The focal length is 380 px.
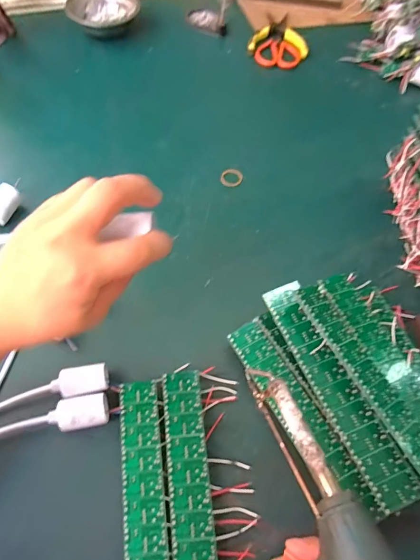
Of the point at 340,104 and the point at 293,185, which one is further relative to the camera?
the point at 340,104

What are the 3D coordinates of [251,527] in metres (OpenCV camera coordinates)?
(0.035, 0.215, 0.320)

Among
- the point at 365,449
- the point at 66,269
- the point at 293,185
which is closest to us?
the point at 66,269

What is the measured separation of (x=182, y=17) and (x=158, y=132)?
333 millimetres

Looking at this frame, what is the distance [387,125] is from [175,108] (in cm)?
34.9

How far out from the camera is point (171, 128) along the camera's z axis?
59.8 cm

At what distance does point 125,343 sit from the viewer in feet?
1.495

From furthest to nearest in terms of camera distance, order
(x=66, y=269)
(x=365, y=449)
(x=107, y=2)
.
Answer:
(x=107, y=2), (x=365, y=449), (x=66, y=269)

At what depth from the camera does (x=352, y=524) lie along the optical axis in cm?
22.1

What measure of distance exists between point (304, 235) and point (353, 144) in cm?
21.0

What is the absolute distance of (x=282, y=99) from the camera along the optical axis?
25.72 inches

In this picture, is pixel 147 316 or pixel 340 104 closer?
pixel 147 316

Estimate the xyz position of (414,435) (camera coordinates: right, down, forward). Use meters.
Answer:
(0.163, 0.125, 0.305)

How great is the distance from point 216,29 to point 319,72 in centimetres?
21.4

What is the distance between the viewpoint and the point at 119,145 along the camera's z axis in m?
0.571

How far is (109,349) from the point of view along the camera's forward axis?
44.8cm

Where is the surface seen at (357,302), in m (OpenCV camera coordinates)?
(0.154, 0.024, 0.405)

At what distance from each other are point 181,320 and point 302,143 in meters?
0.335

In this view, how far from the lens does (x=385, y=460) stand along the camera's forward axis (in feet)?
0.992

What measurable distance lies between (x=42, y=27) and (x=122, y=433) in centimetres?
73.9

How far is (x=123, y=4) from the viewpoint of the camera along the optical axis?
0.732 metres

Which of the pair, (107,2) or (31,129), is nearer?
(31,129)

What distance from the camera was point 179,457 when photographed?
1.092 ft
